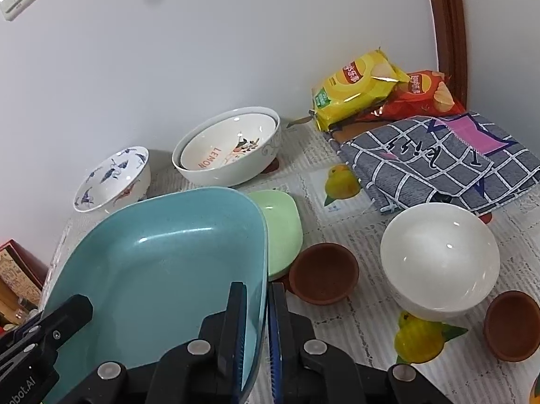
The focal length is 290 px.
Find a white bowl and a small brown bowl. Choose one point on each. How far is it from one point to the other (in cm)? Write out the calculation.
White bowl: pixel (439, 255), depth ≈ 26.9 cm
Small brown bowl: pixel (324, 272), depth ≈ 30.1 cm
Offset across the image ≈ 12.7 cm
Depth offset = 30.1 − 26.9 = 3.2 cm
Distance = √(offset across the image² + depth offset²) = √(12.7² + 3.2²) = 13.1 cm
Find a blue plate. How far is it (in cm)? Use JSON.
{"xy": [158, 266], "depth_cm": 17.5}
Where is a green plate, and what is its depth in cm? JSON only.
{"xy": [277, 206], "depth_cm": 39.5}
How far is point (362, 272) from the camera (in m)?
0.303
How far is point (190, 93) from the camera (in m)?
0.520
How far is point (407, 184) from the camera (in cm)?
29.0
